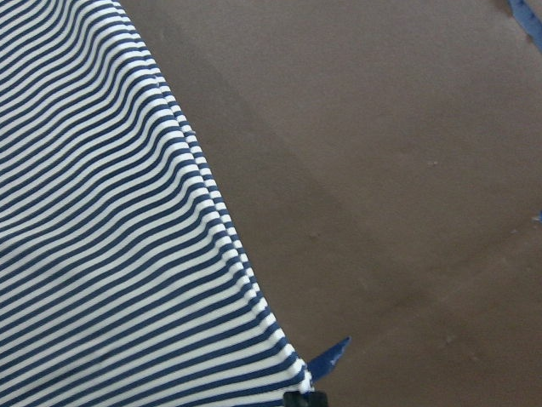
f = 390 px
What's the as-the-crow-flies distance from the spot at (219, 320) to the spot at (66, 336) in centimeters? Answer: 7.4 cm
Give me the range from the camera to the spot at (400, 239). I need it in centimeters. Answer: 20.6 cm
Do you think the spot at (239, 356) or the spot at (90, 93) is closer to the camera? Answer: the spot at (239, 356)
Tell me which of the spot at (219, 320) and the spot at (493, 303) is more distant from the lens. Answer: the spot at (493, 303)
